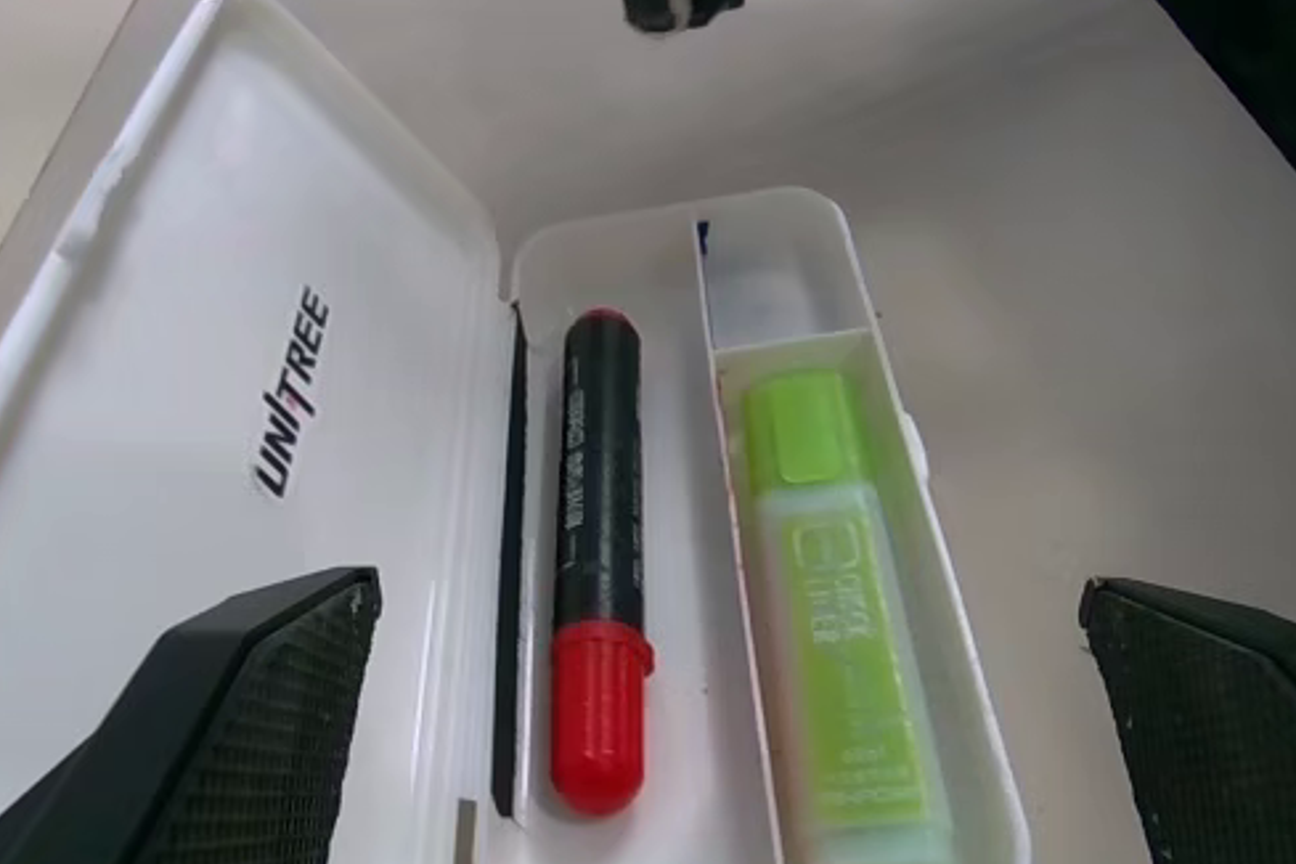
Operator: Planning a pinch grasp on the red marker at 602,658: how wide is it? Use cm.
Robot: 1.6 centimetres
